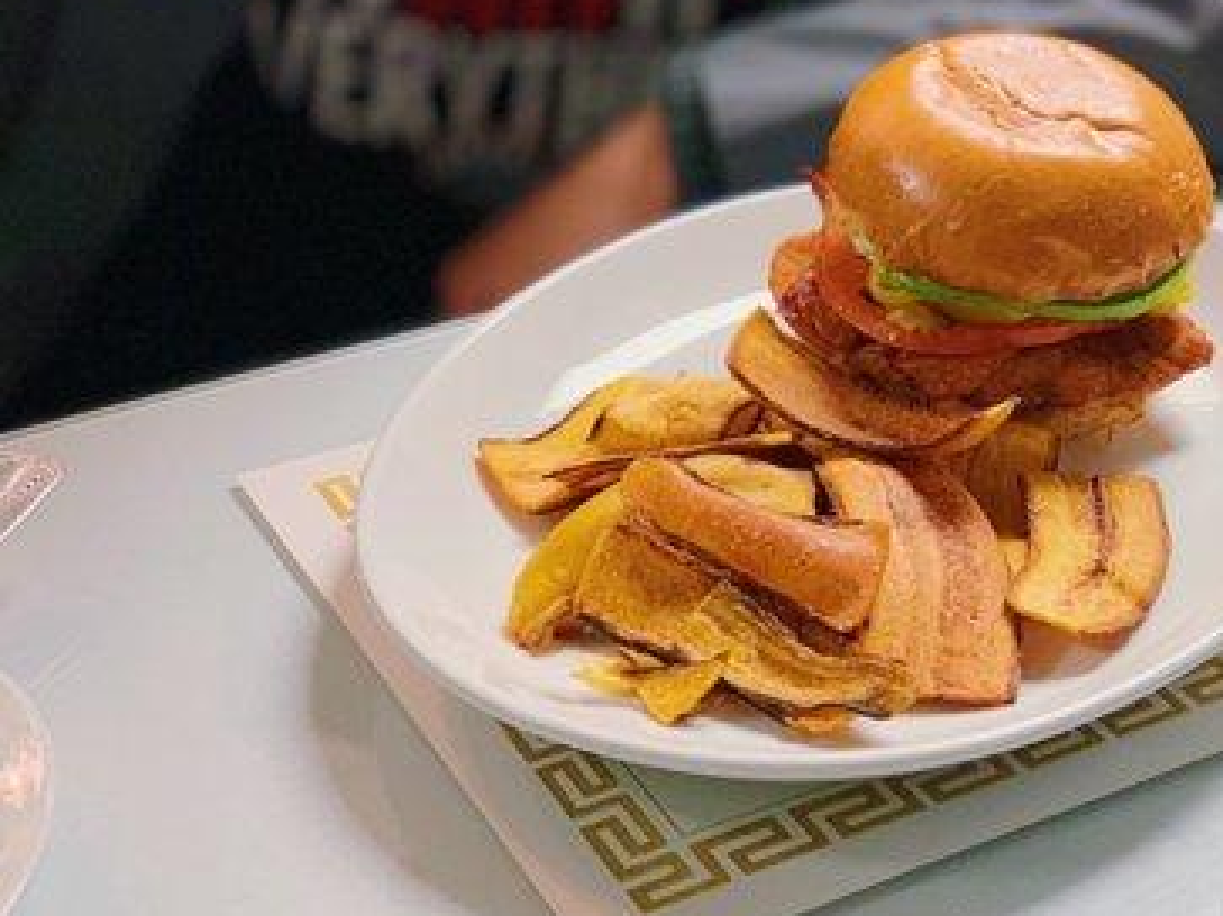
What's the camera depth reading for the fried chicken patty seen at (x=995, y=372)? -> ~91.3 cm
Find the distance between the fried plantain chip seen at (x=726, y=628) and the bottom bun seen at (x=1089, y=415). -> ~14.4 cm
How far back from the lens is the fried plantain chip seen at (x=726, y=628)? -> ~82.5 cm
